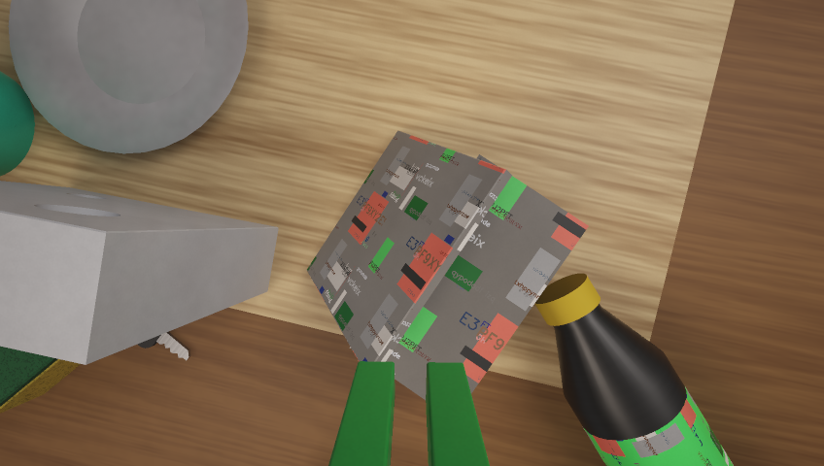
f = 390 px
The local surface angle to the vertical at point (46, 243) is 90 deg.
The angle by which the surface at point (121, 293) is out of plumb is 0 deg.
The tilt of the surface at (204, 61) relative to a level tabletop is 27 deg.
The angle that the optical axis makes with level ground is 86 deg.
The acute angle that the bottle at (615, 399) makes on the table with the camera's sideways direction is 59 deg.
